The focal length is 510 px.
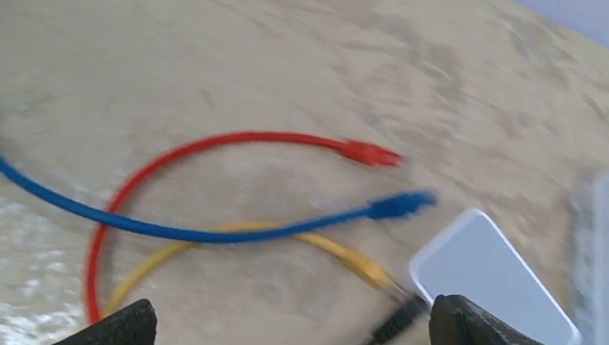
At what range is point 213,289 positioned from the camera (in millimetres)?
271

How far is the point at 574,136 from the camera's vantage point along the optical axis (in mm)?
385

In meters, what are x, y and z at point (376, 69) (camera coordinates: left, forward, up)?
(-0.050, 0.356, 0.069)

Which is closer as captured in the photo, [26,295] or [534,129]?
[26,295]

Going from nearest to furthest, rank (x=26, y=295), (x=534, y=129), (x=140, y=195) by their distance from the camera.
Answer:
(x=26, y=295)
(x=140, y=195)
(x=534, y=129)

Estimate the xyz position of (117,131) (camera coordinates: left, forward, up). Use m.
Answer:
(0.102, 0.290, 0.022)

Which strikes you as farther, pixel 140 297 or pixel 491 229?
pixel 491 229

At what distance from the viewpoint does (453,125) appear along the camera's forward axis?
356 millimetres

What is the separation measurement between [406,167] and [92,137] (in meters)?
0.188

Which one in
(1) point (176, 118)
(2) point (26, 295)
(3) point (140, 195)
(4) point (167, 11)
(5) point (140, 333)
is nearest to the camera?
(5) point (140, 333)

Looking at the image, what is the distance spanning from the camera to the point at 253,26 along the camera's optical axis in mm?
341

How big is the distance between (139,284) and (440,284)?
0.534 ft

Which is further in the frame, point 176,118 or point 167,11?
point 167,11

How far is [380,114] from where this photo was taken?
1.125ft

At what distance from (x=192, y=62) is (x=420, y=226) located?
0.172m

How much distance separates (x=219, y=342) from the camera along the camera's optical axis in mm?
262

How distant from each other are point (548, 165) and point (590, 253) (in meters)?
0.078

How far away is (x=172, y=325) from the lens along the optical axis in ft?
0.850

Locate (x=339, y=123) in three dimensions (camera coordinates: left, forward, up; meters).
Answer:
(-0.023, 0.331, 0.031)

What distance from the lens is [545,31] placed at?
0.419 m

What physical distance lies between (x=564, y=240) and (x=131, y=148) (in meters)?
0.288

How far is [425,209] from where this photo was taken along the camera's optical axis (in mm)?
324

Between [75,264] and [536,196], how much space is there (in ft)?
0.971
